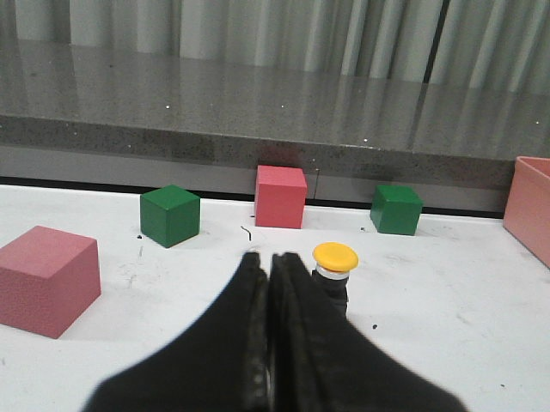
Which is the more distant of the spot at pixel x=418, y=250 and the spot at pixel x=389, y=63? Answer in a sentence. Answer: The spot at pixel x=389, y=63 is the more distant one.
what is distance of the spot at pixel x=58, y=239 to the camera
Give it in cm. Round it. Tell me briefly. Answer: 36 cm or so.
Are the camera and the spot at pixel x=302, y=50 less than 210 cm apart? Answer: yes
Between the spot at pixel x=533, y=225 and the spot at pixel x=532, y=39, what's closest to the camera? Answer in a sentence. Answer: It looks like the spot at pixel x=533, y=225 is nearer.
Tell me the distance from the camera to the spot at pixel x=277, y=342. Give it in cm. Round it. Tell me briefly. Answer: Estimated at 10 cm.
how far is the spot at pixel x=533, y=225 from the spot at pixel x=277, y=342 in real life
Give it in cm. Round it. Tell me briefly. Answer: Just about 55 cm.
